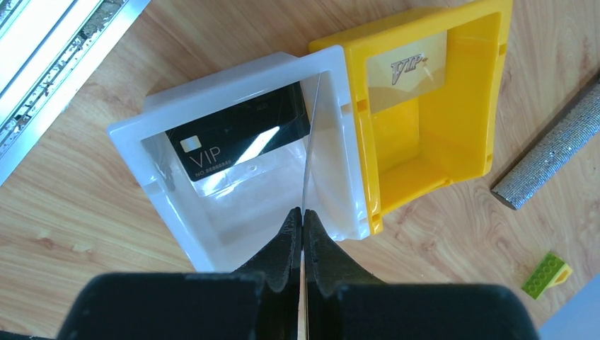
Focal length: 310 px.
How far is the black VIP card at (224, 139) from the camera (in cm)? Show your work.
True size ~ 8.9 cm
Endpoints: (178, 157), (305, 109)
Size in pixels = sqrt((305 - 178)**2 + (157 - 109)**2) = 136 px
Distance = focal length * true size / size in pixels = 310 * 8.9 / 136 = 20.3 cm
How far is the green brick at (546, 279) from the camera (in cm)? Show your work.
True size ~ 9.7 cm
Endpoints: (532, 297), (563, 259)
Size in pixels = sqrt((563 - 532)**2 + (297 - 259)**2) = 49 px
Distance = focal length * true size / size in pixels = 310 * 9.7 / 49 = 61.4 cm
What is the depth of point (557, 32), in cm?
32.8
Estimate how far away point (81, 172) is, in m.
0.208
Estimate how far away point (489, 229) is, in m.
0.467
